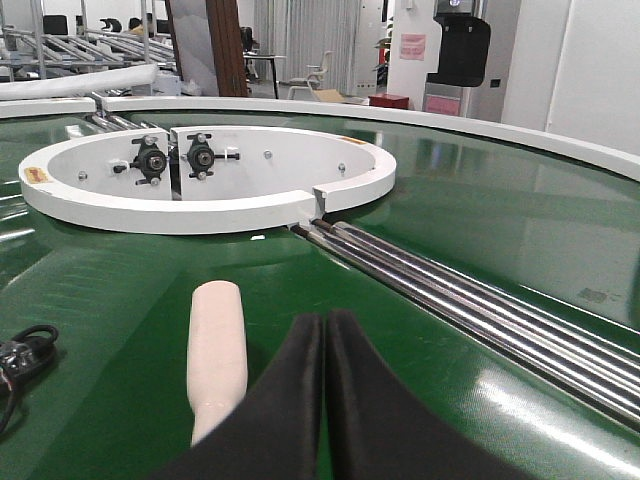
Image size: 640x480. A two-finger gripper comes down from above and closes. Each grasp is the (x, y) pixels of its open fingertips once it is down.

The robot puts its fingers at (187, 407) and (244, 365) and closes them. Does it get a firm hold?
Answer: No

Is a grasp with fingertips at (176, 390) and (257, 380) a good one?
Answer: Yes

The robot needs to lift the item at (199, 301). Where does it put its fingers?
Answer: [[172, 378], [261, 370]]

